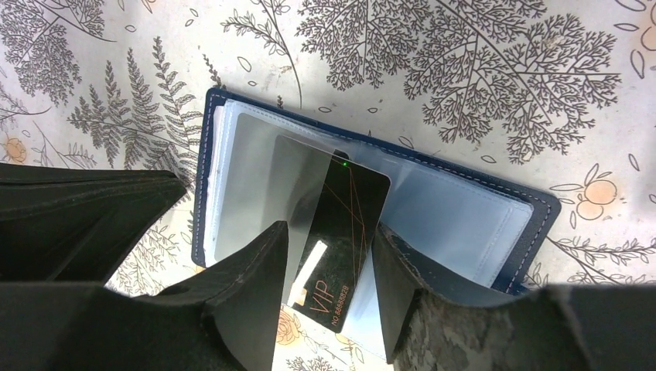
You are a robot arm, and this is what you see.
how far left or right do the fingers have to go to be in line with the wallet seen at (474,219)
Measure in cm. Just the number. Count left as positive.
-5.9

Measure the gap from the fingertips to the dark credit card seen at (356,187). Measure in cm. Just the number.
2.4

